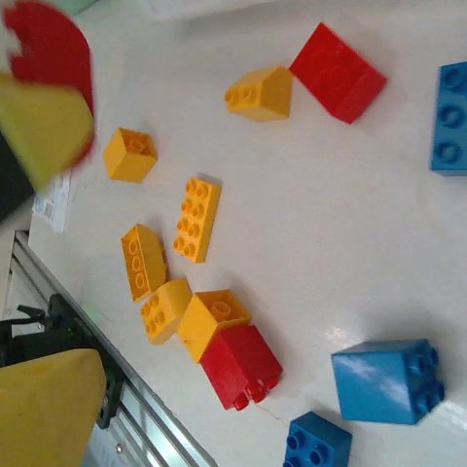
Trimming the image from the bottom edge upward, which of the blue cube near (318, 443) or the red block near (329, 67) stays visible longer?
the red block
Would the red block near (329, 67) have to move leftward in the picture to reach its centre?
yes
